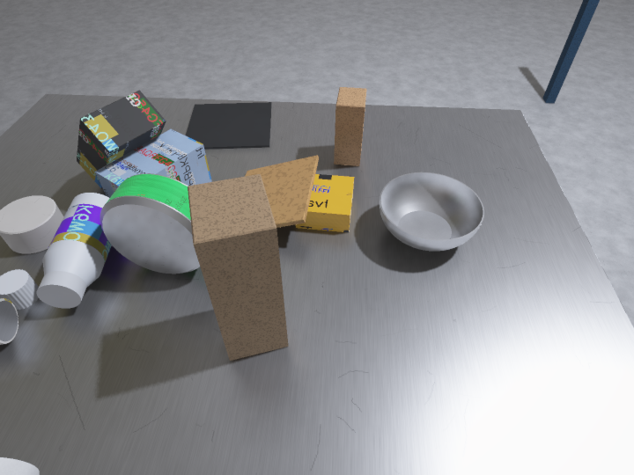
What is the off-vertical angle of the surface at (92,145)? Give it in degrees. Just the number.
0

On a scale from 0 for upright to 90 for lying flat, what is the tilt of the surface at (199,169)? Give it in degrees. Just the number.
0

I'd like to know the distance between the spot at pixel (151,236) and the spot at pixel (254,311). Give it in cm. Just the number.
11

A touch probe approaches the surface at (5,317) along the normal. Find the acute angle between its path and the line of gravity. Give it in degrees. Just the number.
90

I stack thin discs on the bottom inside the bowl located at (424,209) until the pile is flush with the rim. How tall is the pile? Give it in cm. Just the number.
3

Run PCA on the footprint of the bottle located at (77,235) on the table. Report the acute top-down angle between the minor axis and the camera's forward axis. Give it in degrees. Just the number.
86

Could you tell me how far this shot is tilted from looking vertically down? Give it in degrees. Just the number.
44

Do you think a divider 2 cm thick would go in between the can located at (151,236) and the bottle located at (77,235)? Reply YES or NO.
NO

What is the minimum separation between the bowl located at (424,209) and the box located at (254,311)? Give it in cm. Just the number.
11

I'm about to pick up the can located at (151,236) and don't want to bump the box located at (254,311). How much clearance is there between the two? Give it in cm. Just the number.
3

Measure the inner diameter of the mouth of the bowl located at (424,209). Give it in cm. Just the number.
9

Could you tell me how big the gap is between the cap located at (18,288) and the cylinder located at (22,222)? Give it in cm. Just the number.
4

